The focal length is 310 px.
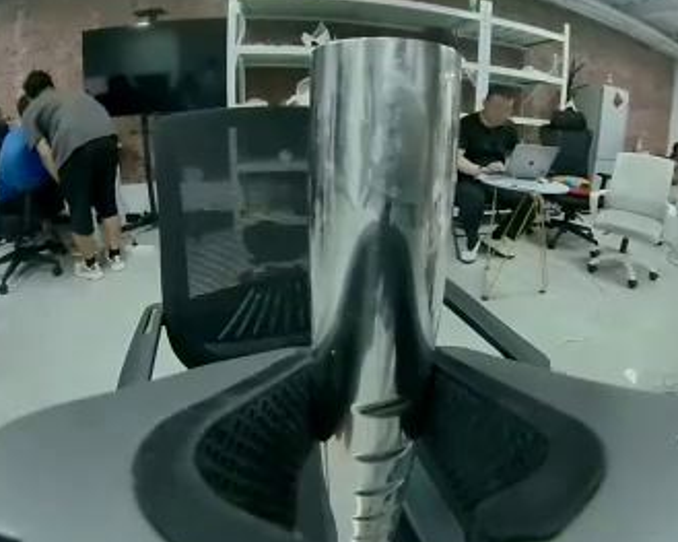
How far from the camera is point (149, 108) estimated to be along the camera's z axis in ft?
6.76

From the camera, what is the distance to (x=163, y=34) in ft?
5.92

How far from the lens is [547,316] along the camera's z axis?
1575 millimetres

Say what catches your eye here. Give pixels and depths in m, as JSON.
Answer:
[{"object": "shiny metal vacuum wand", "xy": [380, 275], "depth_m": 0.074}]

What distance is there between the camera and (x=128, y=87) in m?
1.95

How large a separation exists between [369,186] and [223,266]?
1.785ft

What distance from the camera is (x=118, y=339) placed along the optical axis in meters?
1.45

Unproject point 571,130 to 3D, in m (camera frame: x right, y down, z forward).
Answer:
(2.208, -1.237, 2.281)

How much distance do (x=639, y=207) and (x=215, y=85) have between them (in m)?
3.48

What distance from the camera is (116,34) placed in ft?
5.66

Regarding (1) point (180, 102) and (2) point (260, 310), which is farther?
(1) point (180, 102)

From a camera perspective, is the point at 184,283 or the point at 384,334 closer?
the point at 384,334

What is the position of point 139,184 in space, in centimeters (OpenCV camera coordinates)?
(-191.2, -74.0, 265.2)

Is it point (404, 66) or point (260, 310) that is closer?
point (404, 66)

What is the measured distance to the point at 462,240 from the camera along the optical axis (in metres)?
2.29

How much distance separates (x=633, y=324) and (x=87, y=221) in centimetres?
338.0

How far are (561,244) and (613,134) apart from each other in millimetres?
1968

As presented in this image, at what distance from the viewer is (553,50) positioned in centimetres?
240.5
